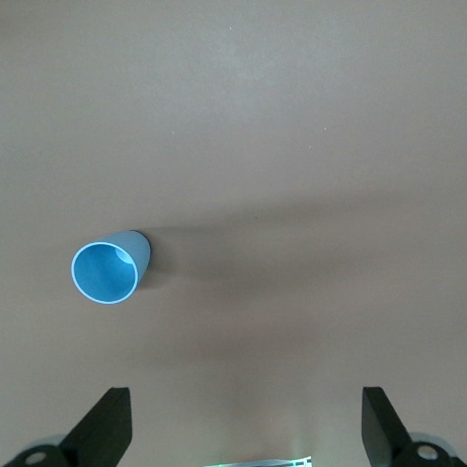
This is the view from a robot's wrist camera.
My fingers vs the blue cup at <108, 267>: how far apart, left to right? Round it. 0.21 m left or so.
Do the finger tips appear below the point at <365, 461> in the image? No.
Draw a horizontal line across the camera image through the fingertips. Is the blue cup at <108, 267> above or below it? The blue cup at <108, 267> appears above the fingertips in the camera image.
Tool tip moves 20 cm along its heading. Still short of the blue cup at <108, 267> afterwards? Yes.
